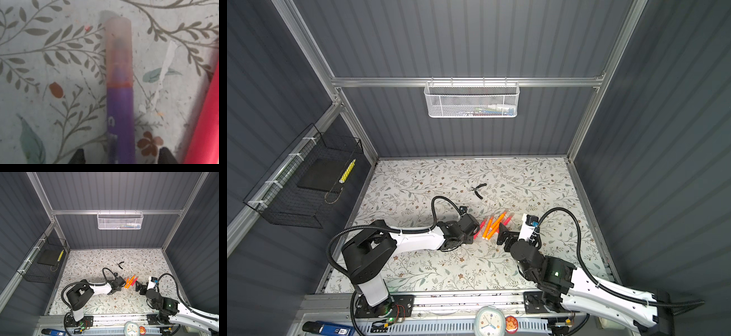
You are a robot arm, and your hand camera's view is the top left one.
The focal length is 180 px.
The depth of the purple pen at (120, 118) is 10cm.
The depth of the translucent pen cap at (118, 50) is 11cm.
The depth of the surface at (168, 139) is 11cm.
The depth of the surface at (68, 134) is 11cm.
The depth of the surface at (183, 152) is 11cm.
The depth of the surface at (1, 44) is 11cm.
